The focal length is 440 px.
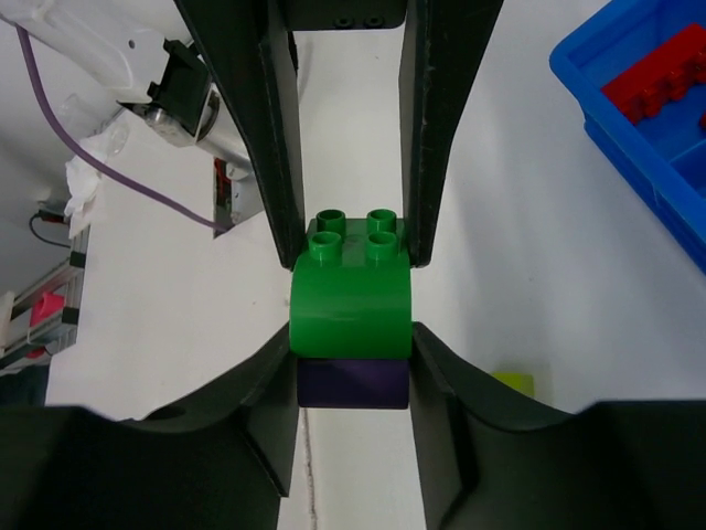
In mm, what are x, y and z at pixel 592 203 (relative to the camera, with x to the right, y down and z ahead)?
(160, -46, 297)

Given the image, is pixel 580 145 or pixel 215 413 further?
pixel 580 145

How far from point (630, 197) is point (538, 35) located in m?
0.163

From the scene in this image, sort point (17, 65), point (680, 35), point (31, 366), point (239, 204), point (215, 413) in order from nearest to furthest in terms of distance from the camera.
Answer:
point (215, 413)
point (680, 35)
point (239, 204)
point (17, 65)
point (31, 366)

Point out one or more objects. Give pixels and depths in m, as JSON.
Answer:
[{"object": "purple brick", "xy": [353, 381], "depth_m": 0.118}, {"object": "tray wall", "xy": [645, 144], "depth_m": 0.209}, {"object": "green brick", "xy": [351, 298], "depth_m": 0.112}]

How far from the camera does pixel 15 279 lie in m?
1.477

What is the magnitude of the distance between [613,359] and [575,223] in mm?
94

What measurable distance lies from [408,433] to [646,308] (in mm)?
188

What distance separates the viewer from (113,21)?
36.0 centimetres

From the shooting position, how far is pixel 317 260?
0.120 m

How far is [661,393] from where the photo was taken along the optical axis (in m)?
0.249

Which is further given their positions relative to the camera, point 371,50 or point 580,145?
point 371,50

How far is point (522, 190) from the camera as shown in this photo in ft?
1.082

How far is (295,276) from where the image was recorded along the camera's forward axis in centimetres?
11.7

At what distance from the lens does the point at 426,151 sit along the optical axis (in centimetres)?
10.5

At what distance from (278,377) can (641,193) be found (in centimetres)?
27.4

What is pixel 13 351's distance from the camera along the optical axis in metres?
0.863

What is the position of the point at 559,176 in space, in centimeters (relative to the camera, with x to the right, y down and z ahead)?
(14.5, -6.9, 31.5)
